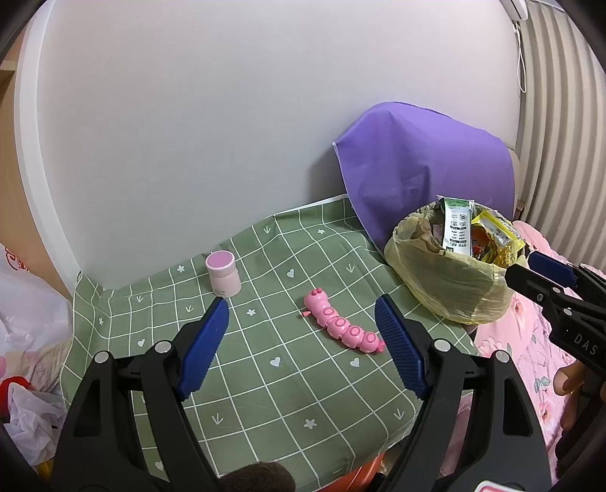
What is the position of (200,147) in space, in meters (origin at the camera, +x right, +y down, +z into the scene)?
(-0.176, -0.168, 0.351)

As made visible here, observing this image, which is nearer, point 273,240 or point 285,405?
point 285,405

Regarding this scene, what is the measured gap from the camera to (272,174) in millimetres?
425

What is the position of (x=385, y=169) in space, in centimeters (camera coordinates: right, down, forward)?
(17.4, -15.7, 45.0)

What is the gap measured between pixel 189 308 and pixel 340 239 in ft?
1.002

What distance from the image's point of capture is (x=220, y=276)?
0.362m

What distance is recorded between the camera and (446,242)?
328 millimetres

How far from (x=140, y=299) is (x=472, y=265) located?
0.578 m

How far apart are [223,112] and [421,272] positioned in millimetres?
432

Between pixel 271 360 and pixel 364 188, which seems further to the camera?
pixel 364 188

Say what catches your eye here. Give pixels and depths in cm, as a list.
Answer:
- pink jar (224, 274): 36.2 cm
- green checked tablecloth (264, 378): 26.7 cm
- pink caterpillar toy (341, 327): 31.2 cm
- yellowish trash bag (447, 280): 31.6 cm

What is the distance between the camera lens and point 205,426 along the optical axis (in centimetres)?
20.7

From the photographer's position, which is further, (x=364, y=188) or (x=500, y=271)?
(x=364, y=188)

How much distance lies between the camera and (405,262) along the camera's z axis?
1.226ft

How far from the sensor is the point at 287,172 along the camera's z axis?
43.4 cm

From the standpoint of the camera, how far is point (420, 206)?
0.460 m

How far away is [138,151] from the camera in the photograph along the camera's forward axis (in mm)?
304

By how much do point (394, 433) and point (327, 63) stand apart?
0.618 meters
